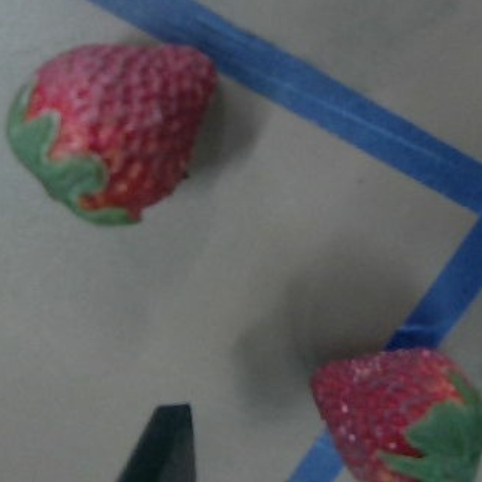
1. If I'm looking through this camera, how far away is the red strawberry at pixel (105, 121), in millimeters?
It's about 111 mm away.
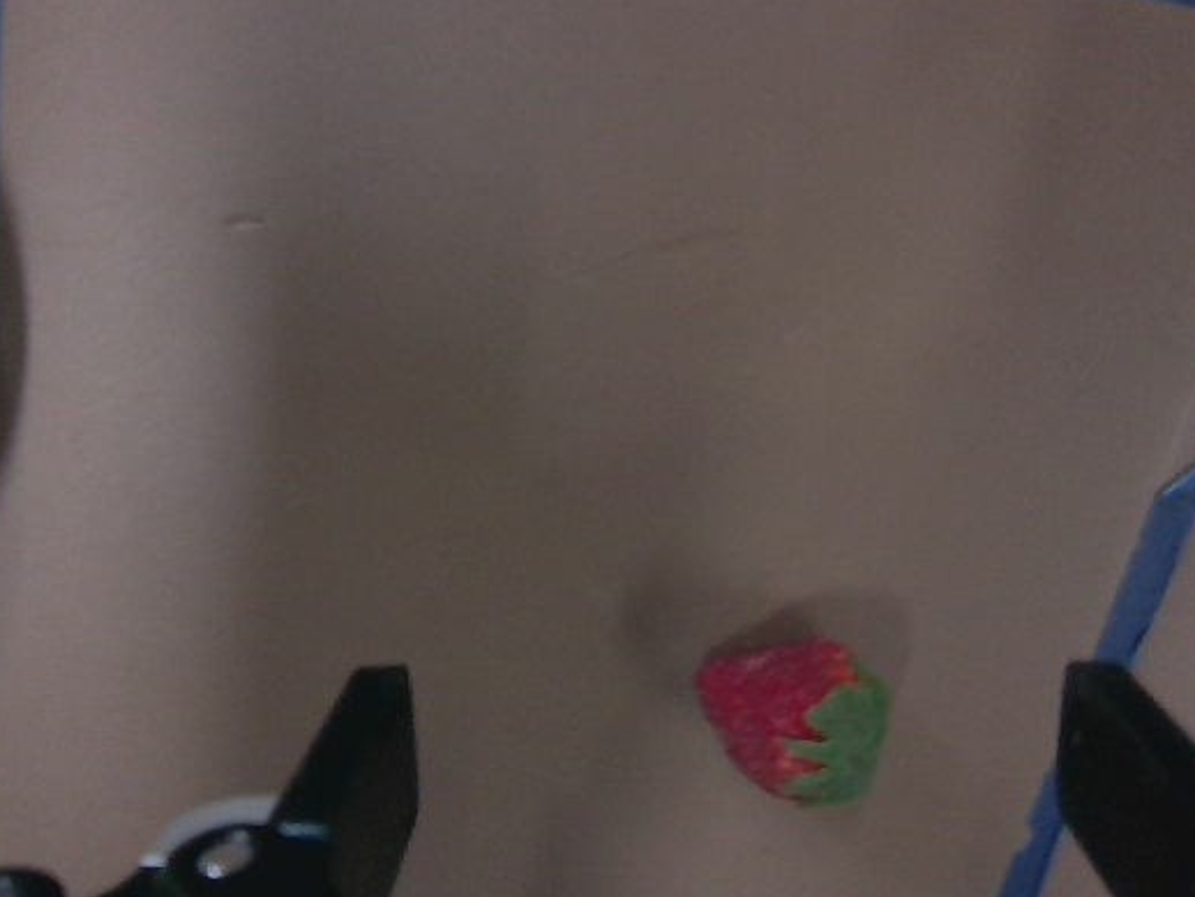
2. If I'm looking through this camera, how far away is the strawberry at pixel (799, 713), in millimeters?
It's about 197 mm away.
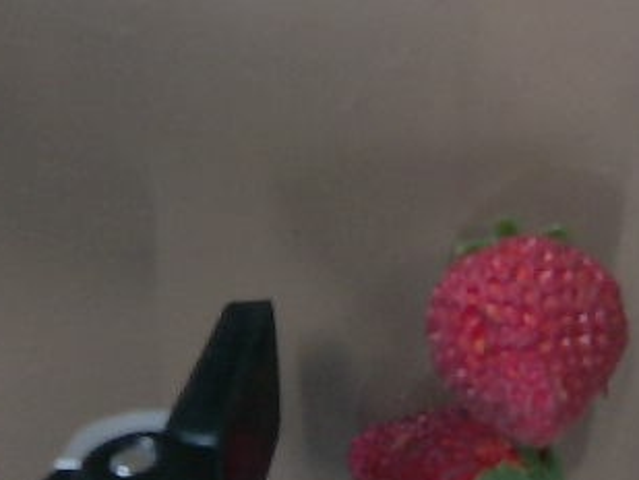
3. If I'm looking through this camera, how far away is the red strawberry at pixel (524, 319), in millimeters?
It's about 143 mm away.
